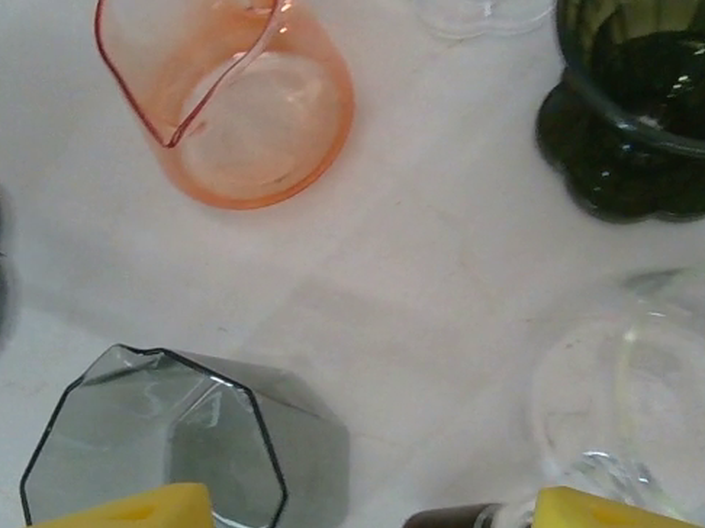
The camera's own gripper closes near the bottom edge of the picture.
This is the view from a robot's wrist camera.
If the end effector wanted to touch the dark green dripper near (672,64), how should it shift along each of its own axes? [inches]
Measured from the fingertips in the end effector's frame, the dark green dripper near (672,64) lies 5.1 in right, 2.3 in up and 7.7 in forward.
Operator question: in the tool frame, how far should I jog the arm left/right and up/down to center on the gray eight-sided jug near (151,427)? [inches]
Move the gripper 2.5 in left and 1.3 in down.
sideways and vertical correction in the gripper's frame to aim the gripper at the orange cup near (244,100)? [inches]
To line the gripper up with the orange cup near (244,100) in its own frame, it should move 2.6 in left and 1.4 in up.
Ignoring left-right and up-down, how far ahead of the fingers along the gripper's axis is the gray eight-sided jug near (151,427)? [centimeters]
Still 6.5 cm.
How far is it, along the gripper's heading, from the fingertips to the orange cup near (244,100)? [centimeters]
Approximately 24.8 cm.
